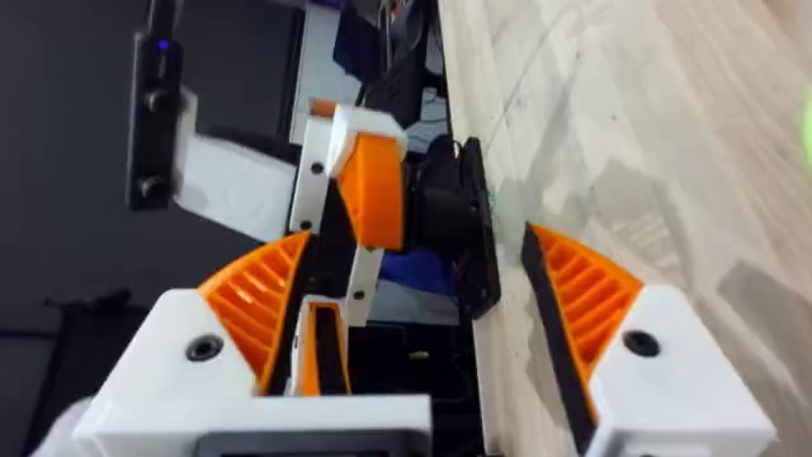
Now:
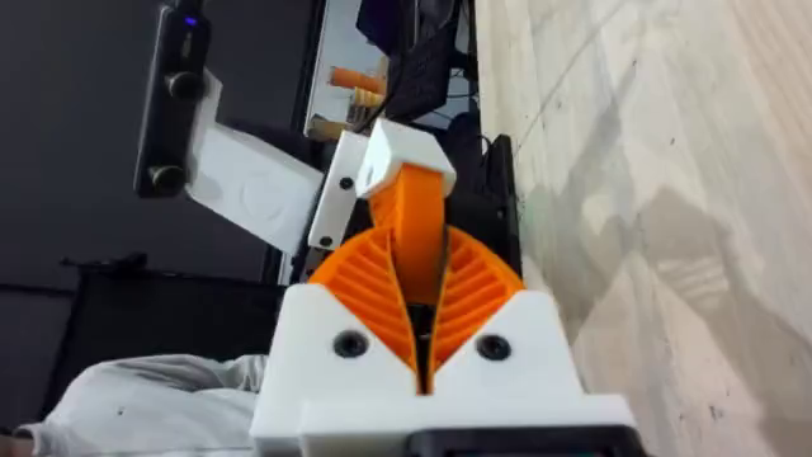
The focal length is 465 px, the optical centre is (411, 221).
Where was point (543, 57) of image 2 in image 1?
[503, 63]
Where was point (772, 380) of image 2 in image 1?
[707, 306]
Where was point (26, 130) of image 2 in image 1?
[4, 173]
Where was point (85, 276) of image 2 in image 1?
[67, 316]
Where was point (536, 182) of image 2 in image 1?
[504, 175]
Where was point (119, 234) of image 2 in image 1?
[102, 272]
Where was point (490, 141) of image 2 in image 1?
[461, 144]
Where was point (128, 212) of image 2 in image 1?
[111, 250]
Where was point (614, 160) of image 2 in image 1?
[568, 143]
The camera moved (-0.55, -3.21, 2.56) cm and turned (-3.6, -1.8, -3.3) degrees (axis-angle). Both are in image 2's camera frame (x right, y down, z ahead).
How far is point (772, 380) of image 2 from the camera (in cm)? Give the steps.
Match in image 1: (707, 306)
Lens distortion: small
Corrected for the turn = (707, 306) rotated by (3.6, 1.8, 3.3) degrees = (720, 295)
Parallax in y = 295 − 380 = -85 px
Pixels from centre = 295 − 221 = 74 px
Depth = (focal length × move down − pixels from centre × move ahead) / parallax = (465 × (-3.21) − 74 × 2.56) / (-85) = (-1492.65 − 189.44) / (-85) = -1682.09 / (-85) = 19.8 cm
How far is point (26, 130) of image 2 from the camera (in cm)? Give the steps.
Match in image 1: (4, 173)
Lens distortion: small
Corrected for the turn = (4, 173) rotated by (3.6, 1.8, 3.3) degrees = (29, 122)
Parallax in y = 122 − 130 = -8 px, too small to triangulate
Estimated depth ≈ 189.1 cm
